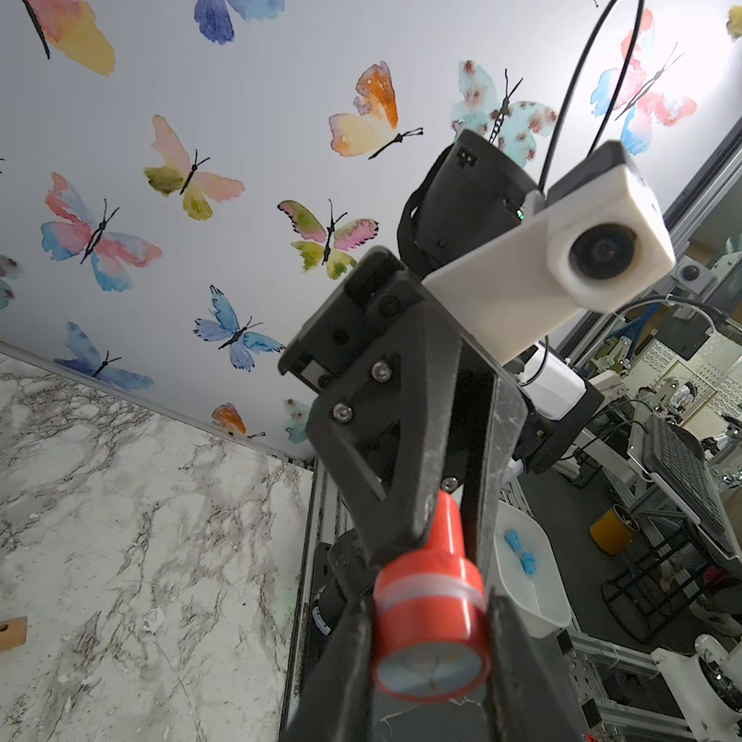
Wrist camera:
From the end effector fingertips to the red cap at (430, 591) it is 1.4 cm.
